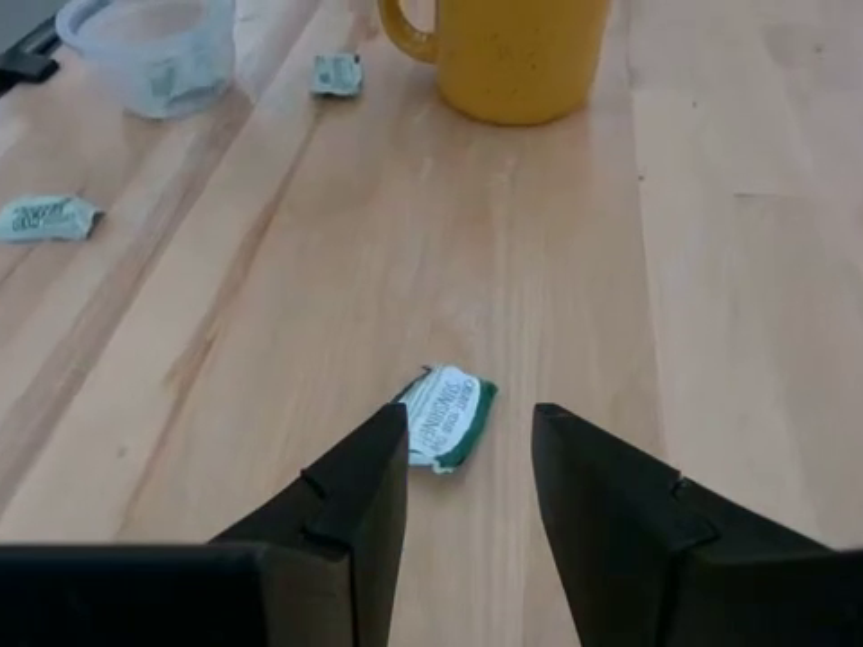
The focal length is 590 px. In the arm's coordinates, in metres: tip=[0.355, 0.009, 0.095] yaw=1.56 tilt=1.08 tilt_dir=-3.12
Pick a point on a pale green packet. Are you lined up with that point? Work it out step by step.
Pale green packet: pixel (446, 398)
Going straight down, the gripper lands at: (457, 597)
Gap right in the picture ≈ -0.001 m
Gap up in the picture ≈ 0.071 m
Picture right, in the arm's axes = (cos(yaw), sin(yaw)) = (cos(1.56), sin(1.56)) = (0.011, 1.000)
Picture up, in the arm's axes = (-sin(yaw), cos(yaw)) = (-1.000, 0.011)
Move = gap right × picture right + gap up × picture up = -0.001 × (0.011, 1.000) + 0.071 × (-1.000, 0.011) = (-0.071, 0.000) m
New position = tip + move = (0.355, 0.009) + (-0.071, 0.000) = (0.284, 0.009) m
Length of the move = √((-0.071)² + 0.000²) = 0.071 m
Lined up (within 0.02 m)? 0.071 ≥ 0.02, so no
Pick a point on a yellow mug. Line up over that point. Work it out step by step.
Yellow mug: pixel (509, 47)
Going straight down, the gripper lands at: (457, 597)
Gap right in the picture ≈ 0.038 m
Gap up in the picture ≈ 0.257 m
Picture right, in the arm's axes = (cos(yaw), sin(yaw)) = (cos(1.56), sin(1.56)) = (0.011, 1.000)
Picture up, in the arm's axes = (-sin(yaw), cos(yaw)) = (-1.000, 0.011)
Move = gap right × picture right + gap up × picture up = 0.038 × (0.011, 1.000) + 0.257 × (-1.000, 0.011) = (-0.257, 0.041) m
New position = tip + move = (0.355, 0.009) + (-0.257, 0.041) = (0.098, 0.050) m
Length of the move = √((-0.257)² + 0.041²) = 0.260 m
Lined up before moving (within 0.02 m)? 0.260 ≥ 0.02, so no
